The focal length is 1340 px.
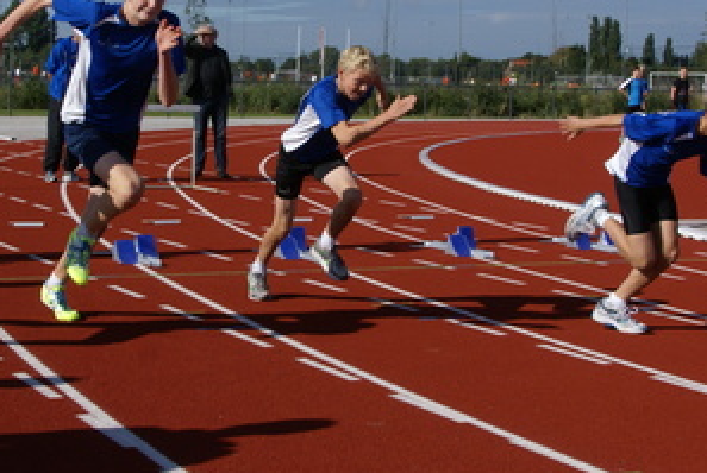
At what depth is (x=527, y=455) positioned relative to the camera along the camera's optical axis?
5.65 m

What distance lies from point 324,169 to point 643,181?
2129 mm

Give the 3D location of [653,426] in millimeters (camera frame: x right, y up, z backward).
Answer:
(1346, -852, -6214)

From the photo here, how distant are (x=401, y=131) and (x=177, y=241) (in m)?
25.5

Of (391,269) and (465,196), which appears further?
(465,196)

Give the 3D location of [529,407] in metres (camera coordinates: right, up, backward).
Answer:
(0.83, -0.80, -6.47)

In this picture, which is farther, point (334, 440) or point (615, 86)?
point (615, 86)

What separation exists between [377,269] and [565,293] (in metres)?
1.61

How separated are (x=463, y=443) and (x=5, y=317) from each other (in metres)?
3.50

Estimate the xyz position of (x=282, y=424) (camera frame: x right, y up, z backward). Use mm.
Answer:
(-315, -821, -5931)

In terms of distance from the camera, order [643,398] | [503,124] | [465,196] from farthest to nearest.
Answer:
[503,124] → [465,196] → [643,398]

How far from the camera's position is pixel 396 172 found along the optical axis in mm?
21427

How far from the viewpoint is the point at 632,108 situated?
31321mm

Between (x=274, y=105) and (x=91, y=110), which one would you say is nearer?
(x=91, y=110)

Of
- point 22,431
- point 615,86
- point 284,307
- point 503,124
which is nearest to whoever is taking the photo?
point 22,431

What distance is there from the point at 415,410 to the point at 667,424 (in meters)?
1.14

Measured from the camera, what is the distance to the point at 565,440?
590 centimetres

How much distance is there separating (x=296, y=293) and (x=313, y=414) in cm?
346

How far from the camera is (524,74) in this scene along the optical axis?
58672 millimetres

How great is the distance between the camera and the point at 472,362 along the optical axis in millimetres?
7436

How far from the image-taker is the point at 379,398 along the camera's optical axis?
6.50 metres

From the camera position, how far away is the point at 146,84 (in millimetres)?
7917

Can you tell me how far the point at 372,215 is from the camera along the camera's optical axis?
49.0 feet
